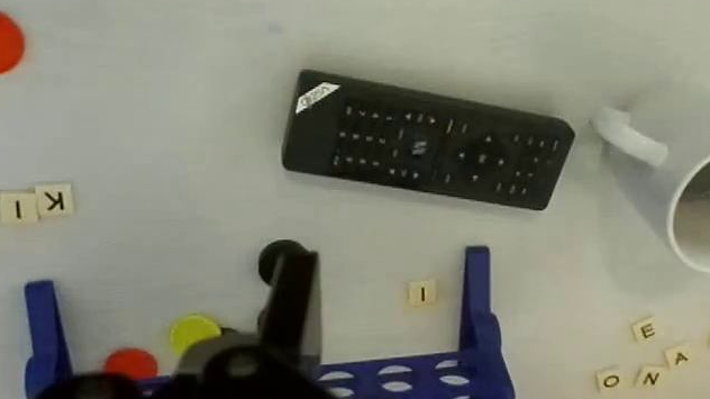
distance camera to the spot at pixel (123, 90) (cm): 44.3
distance camera to the spot at pixel (392, 191) (cm): 49.9
3D dist the spot at pixel (521, 314) to the spot at pixel (422, 19) (cm): 22.6
estimated depth of the spot at pixel (422, 19) (cm): 44.4
the spot at pixel (322, 298) camera depth (cm): 53.4
the spot at pixel (521, 314) observed depth (cm): 56.2
range the spot at pixel (123, 90) to the spot at pixel (322, 298) (cm): 18.3
